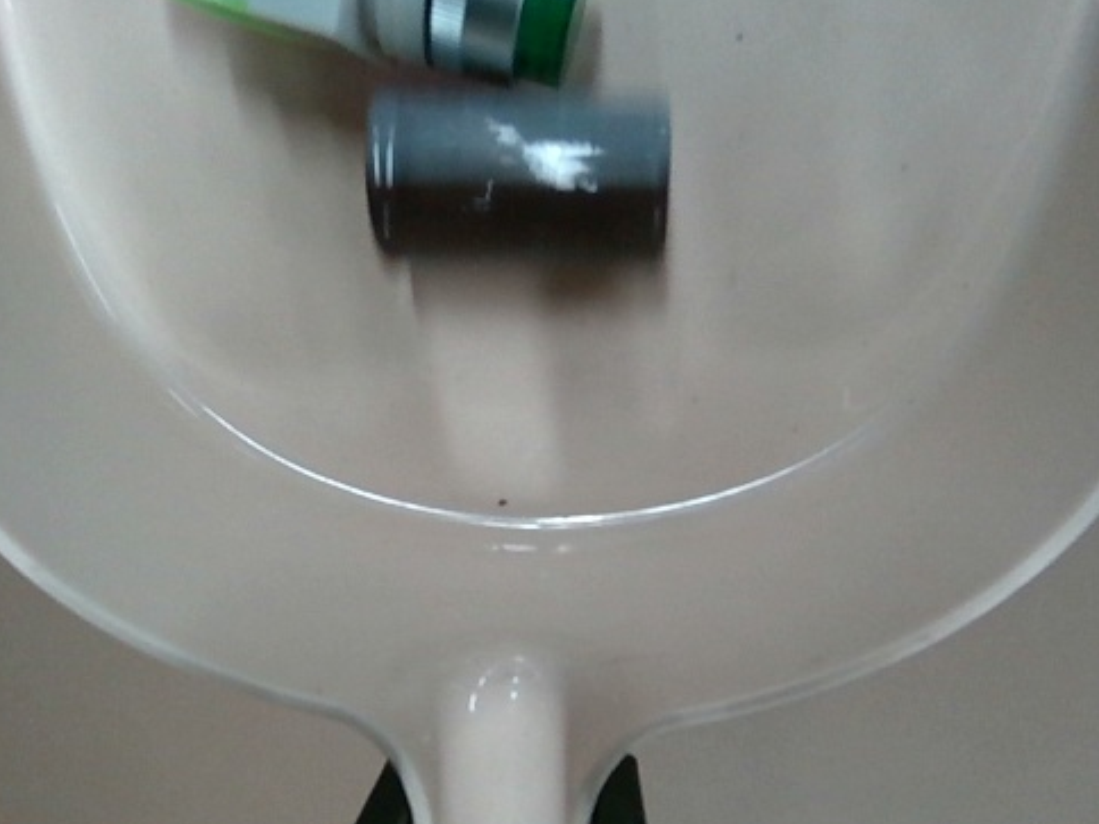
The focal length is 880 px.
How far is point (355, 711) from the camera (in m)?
0.14
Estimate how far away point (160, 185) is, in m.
0.17
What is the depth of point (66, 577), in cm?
13.3
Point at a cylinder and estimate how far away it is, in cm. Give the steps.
Position in the image: (482, 171)
Edges: (366, 171), (668, 175)
Span in pixels = sqrt((668 - 366)^2 + (175 - 171)^2) = 302 px
Real span ≈ 5.5 cm
Distance from the camera = focal length * real span / span in pixels = 880 * 5.5 / 302 = 16.0 cm
